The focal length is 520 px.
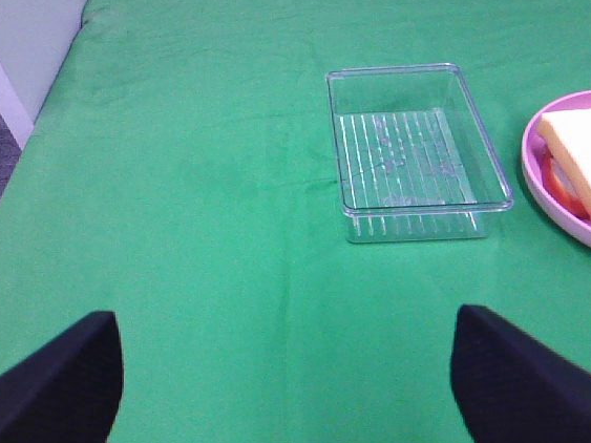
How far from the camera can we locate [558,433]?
8.1cm

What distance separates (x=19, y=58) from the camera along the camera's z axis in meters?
0.54

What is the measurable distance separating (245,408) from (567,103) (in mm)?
415

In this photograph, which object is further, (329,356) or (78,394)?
(329,356)

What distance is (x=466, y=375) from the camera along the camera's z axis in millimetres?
115

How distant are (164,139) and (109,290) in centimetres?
18.3

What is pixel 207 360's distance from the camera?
0.38 m

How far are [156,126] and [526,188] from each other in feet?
1.22

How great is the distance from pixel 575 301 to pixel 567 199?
0.09 metres

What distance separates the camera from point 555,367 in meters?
0.09

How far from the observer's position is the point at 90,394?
103 mm

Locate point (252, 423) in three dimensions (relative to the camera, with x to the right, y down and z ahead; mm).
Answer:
(-29, 135, 353)

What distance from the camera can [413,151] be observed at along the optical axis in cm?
51.5

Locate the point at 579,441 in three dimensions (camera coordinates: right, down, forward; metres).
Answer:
(0.040, 0.031, 0.076)

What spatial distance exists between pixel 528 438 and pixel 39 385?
0.08 metres

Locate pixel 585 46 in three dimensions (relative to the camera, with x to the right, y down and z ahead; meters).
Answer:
(0.343, -0.207, 0.622)

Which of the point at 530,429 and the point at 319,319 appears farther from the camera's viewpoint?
the point at 319,319

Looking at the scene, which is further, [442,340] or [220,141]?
[220,141]

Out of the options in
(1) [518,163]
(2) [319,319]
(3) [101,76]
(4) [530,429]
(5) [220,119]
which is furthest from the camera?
(3) [101,76]

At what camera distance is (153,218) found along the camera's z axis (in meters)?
0.47

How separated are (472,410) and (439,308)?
302 mm

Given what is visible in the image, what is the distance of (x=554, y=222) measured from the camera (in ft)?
1.49

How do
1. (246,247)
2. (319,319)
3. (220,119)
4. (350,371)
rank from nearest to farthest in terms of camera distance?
(350,371)
(319,319)
(246,247)
(220,119)
